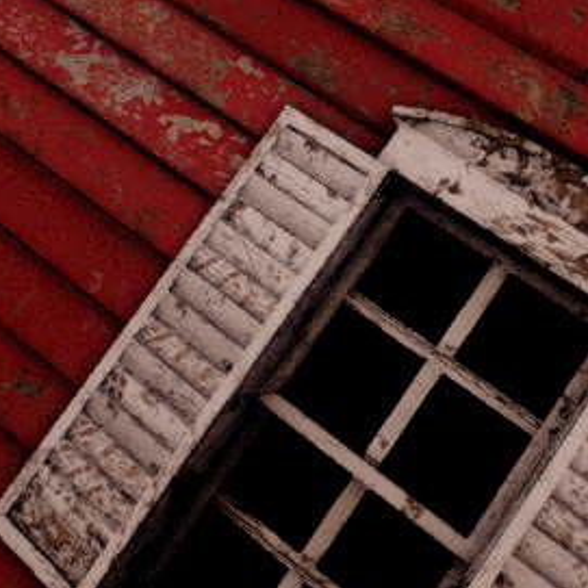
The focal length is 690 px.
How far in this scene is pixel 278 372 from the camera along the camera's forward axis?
194cm

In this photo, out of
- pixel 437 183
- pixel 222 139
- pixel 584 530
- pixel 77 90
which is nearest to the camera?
pixel 584 530

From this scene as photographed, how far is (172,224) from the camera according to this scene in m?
2.11

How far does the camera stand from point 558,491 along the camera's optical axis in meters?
1.56

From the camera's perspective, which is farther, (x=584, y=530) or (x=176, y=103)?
(x=176, y=103)

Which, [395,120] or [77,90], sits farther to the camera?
[77,90]

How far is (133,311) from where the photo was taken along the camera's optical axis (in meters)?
2.10

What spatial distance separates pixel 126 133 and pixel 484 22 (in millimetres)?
1101

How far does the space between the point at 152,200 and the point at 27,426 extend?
71cm

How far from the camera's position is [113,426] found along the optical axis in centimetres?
201

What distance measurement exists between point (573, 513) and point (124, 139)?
1643 millimetres

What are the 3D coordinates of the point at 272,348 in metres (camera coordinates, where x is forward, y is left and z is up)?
(1.89, 0.04, -0.14)

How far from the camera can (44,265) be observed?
2249 mm

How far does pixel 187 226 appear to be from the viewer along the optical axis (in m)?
2.09

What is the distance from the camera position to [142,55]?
7.30ft

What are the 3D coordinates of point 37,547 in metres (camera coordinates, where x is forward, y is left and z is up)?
(2.03, 0.63, -0.65)

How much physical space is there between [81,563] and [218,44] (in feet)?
4.84

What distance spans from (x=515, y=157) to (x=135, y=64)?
4.00ft

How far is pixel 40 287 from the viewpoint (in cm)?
224

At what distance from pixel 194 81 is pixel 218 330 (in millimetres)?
766

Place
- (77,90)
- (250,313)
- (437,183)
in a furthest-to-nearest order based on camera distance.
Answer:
1. (77,90)
2. (250,313)
3. (437,183)

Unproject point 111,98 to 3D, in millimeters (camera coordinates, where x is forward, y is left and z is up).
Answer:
(2246, 524, 597)

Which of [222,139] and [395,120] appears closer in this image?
[395,120]
